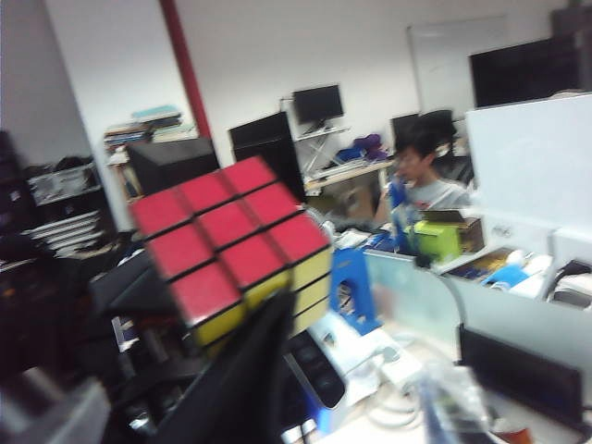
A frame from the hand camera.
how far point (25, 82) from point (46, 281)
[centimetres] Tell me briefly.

Straight-line distance, point (25, 82) to point (46, 281): 200.0 centimetres.

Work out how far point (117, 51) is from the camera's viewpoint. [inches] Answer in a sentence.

The depth of point (117, 51) is 122.8 inches.

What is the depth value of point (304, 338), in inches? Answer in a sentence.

From the lens, point (304, 338) is about 10.5 inches away.

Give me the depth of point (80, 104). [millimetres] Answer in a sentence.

Along the camera's viewing axis, point (80, 104) is 3068 millimetres out.

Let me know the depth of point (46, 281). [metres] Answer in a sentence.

Relative to the camera, point (46, 281) sits at a depth of 1.836 metres.

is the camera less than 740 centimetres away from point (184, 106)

Yep

